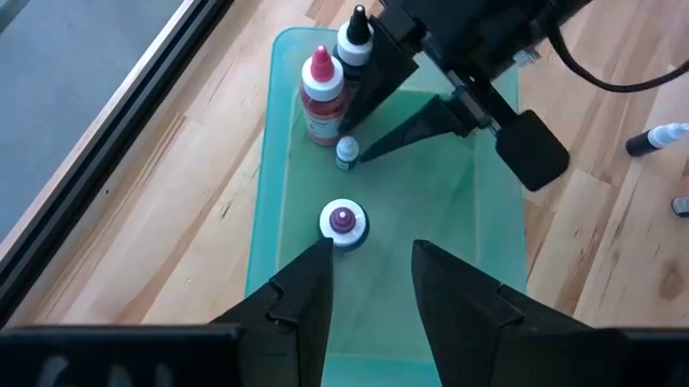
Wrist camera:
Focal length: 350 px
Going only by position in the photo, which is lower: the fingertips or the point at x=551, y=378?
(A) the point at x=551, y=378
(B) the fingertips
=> (A) the point at x=551, y=378
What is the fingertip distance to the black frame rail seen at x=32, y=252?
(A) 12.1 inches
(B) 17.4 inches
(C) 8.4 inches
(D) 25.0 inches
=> (A) 12.1 inches
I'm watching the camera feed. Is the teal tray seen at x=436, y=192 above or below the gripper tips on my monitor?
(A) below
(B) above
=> (B) above
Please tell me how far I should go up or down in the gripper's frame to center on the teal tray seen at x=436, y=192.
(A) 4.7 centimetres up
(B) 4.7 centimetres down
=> (B) 4.7 centimetres down
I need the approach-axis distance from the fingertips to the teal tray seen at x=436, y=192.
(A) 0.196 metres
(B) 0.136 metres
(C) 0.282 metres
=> (A) 0.196 metres
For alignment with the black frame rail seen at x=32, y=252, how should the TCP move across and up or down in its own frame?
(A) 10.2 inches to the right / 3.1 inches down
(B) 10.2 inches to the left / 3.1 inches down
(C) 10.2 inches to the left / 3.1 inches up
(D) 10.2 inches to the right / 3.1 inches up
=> (B) 10.2 inches to the left / 3.1 inches down
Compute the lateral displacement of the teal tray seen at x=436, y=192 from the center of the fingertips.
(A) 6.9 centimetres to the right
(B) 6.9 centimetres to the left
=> (A) 6.9 centimetres to the right
